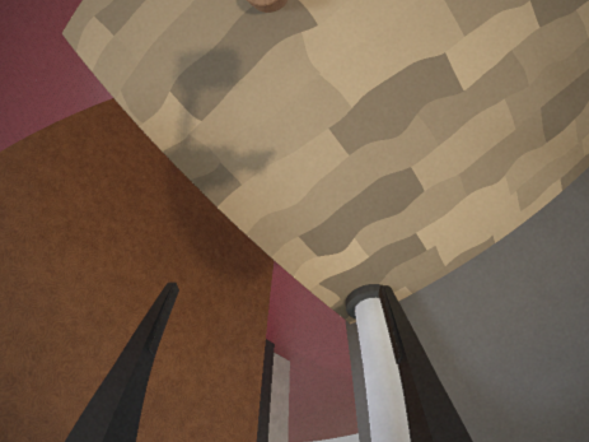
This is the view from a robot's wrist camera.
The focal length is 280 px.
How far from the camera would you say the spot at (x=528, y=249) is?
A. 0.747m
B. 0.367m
B
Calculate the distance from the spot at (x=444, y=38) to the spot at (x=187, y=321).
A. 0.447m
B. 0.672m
B
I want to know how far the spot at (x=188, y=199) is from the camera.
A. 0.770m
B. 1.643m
A
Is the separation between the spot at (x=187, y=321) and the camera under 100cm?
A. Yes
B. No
A
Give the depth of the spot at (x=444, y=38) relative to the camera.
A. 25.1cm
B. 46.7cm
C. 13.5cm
A
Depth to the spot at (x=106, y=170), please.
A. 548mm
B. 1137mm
A
